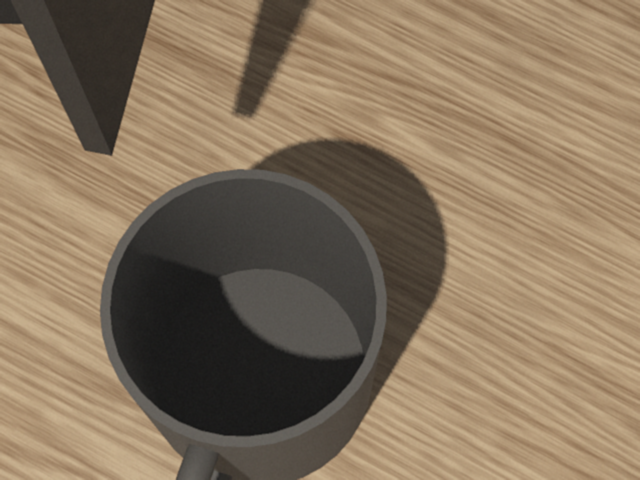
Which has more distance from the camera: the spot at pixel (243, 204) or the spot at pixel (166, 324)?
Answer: The spot at pixel (166, 324).
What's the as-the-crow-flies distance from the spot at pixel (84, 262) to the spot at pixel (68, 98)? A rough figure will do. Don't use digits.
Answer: Seventeen centimetres.
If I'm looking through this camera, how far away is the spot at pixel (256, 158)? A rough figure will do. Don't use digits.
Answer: Forty-nine centimetres.
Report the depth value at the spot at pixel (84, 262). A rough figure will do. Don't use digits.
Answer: Forty-eight centimetres.
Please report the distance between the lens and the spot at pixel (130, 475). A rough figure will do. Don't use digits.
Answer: Forty-five centimetres.
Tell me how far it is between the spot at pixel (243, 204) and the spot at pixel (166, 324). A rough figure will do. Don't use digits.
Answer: Nine centimetres.
